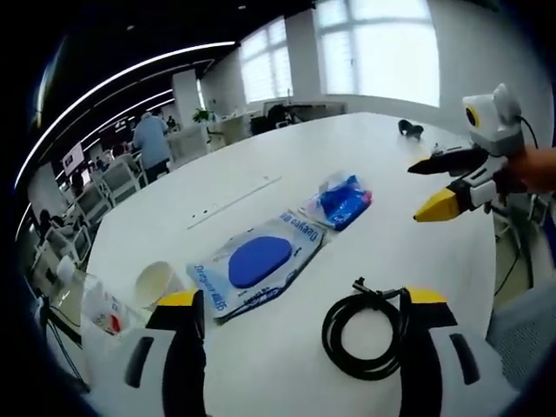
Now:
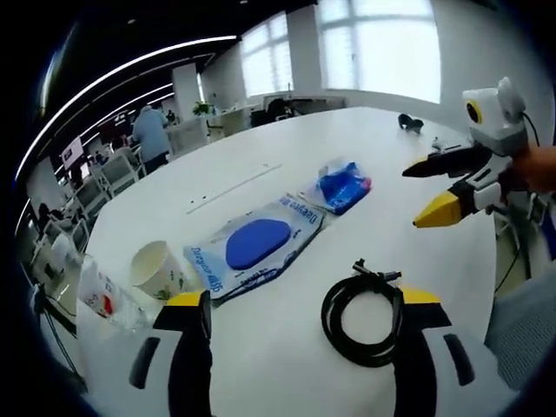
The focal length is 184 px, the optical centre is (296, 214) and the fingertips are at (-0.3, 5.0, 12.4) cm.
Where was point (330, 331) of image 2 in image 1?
[330, 348]
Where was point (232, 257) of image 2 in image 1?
[235, 275]
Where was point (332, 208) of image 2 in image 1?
[332, 224]
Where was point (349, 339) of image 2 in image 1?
[349, 355]
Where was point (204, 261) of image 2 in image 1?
[207, 279]
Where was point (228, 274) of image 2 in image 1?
[231, 293]
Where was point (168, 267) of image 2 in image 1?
[173, 287]
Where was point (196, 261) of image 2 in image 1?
[200, 279]
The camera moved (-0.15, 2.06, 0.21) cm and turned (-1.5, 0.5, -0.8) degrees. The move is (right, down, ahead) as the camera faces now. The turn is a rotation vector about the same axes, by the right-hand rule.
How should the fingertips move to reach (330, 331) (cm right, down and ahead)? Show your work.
In image 1: (330, 348)
Lens distortion: too large to triangulate
Estimated depth ≈ 16.2 cm
Right of the camera ≈ 3.6 cm
Down from the camera ≈ 12.3 cm
Offset = (right, down, depth) - fingertips = (3.6, 12.3, 16.2) - (-0.3, 5.0, 12.4) = (3.9, 7.3, 3.8) cm
Between the fingers? no
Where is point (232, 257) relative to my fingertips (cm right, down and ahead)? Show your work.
In image 1: (235, 275)
Lens distortion: too large to triangulate
Estimated depth ≈ 25.1 cm
Right of the camera ≈ -9.3 cm
Down from the camera ≈ 6.3 cm
Offset = (right, down, depth) - fingertips = (-9.3, 6.3, 25.1) - (-0.3, 5.0, 12.4) = (-9.0, 1.3, 12.7) cm
Between the fingers? no
